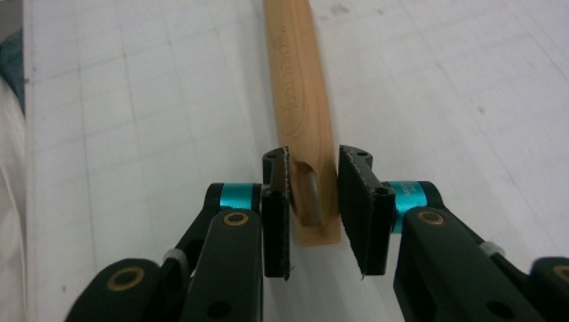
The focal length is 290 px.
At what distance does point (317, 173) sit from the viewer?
0.094m

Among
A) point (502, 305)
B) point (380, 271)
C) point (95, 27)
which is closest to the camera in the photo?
point (502, 305)

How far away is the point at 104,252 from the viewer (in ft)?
0.377

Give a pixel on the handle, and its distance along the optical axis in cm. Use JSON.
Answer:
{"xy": [299, 81], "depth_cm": 10.2}

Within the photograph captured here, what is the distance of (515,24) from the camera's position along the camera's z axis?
0.141 metres

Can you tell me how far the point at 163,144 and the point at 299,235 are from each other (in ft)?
0.250

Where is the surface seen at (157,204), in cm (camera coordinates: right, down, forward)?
(-5.2, 1.8, 12.0)

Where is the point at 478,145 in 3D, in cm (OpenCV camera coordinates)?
(8.1, -0.6, 12.1)

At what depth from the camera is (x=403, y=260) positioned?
0.069 m

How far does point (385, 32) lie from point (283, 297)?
0.129 meters

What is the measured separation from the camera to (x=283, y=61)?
10.7 cm

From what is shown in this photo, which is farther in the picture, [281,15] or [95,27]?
[95,27]

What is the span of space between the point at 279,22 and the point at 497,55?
0.340 ft

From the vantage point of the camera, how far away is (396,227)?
0.242 feet

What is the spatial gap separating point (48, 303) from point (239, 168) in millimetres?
88

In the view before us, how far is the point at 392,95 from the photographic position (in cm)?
13.1

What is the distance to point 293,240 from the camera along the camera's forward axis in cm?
10.1

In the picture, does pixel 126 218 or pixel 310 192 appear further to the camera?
pixel 126 218
